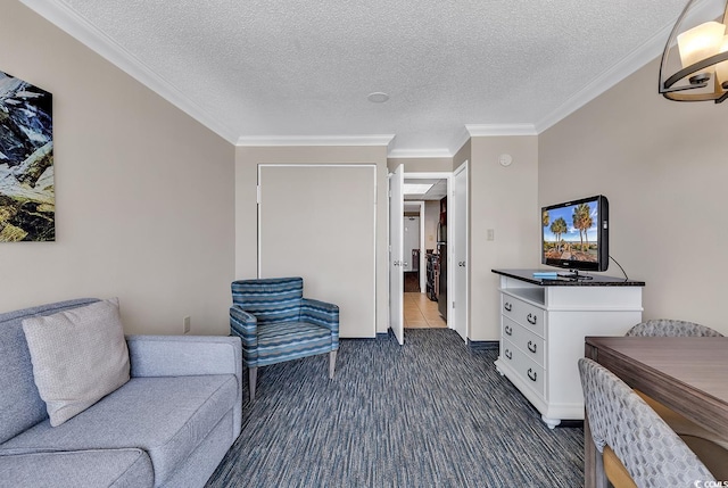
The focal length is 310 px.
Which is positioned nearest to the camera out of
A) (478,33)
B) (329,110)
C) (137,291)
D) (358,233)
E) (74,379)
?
(74,379)

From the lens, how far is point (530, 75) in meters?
2.31

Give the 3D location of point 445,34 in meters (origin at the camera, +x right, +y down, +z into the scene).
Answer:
(0.49, -1.25, 1.84)

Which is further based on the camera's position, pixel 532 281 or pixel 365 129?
pixel 365 129

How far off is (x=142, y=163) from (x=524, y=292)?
122 inches

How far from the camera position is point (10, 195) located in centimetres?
141

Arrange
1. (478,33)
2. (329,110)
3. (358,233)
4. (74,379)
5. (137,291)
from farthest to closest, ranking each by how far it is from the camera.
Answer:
(358,233) → (329,110) → (137,291) → (478,33) → (74,379)

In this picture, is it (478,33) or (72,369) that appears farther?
(478,33)

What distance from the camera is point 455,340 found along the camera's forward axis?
3723 mm

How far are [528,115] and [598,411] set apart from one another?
288 centimetres

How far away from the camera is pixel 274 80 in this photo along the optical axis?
2385 millimetres

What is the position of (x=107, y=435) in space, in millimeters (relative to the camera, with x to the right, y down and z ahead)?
(-956, 712, 1147)

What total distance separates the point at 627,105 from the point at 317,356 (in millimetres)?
3309

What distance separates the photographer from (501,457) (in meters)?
1.72

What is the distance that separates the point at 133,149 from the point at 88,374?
1526 millimetres

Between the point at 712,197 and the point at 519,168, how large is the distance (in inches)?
71.3

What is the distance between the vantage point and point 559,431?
195 centimetres

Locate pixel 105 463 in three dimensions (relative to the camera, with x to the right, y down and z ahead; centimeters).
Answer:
(-84, 71, 99)

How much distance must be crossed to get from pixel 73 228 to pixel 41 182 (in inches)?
11.2

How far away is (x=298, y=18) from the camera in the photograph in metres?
1.71

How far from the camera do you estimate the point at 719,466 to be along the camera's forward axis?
101 centimetres

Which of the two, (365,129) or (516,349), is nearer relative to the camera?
(516,349)

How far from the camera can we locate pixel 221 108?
9.56ft
